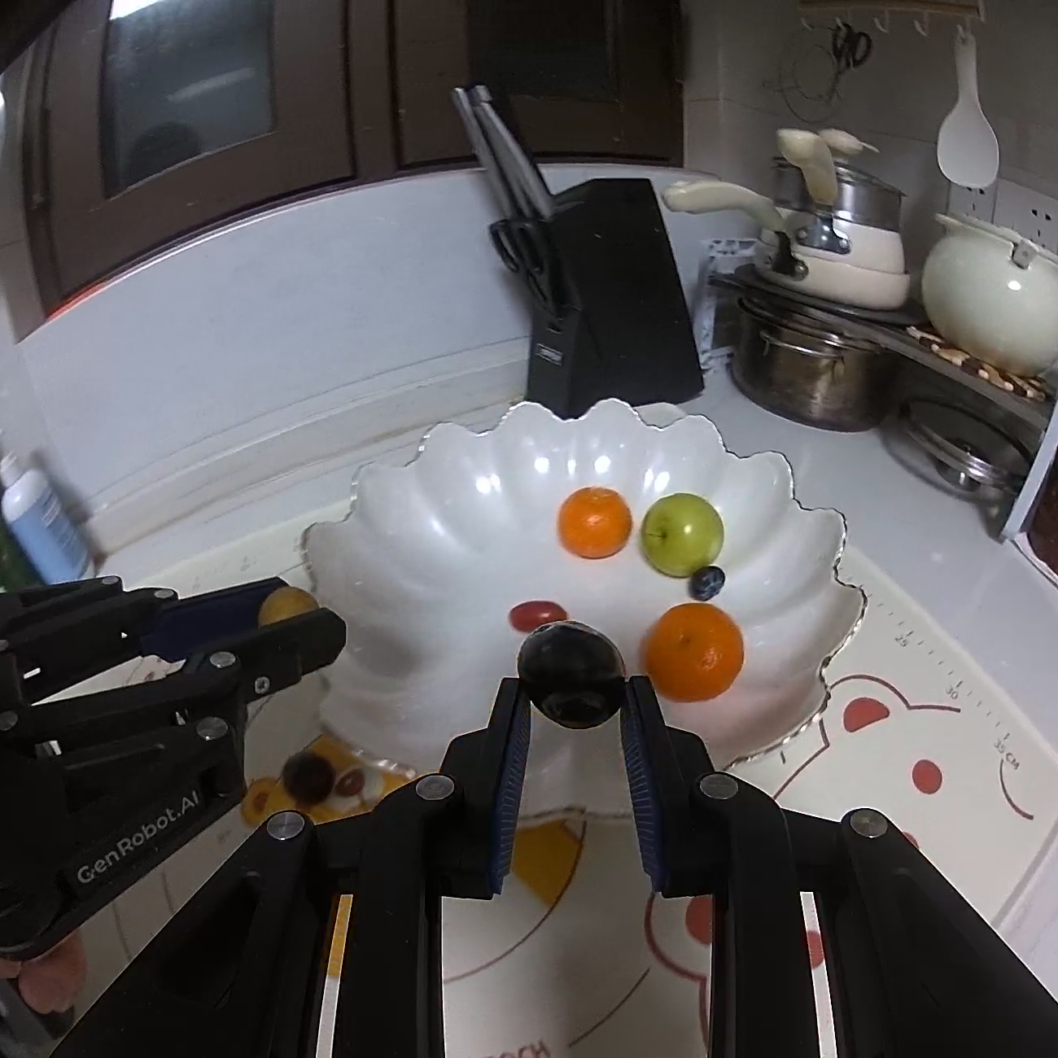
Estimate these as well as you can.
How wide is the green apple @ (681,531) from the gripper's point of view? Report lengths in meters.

Just about 0.048 meters.

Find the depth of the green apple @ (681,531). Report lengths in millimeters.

That's 277 millimeters.

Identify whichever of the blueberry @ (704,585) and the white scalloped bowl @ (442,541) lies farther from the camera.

The white scalloped bowl is further.

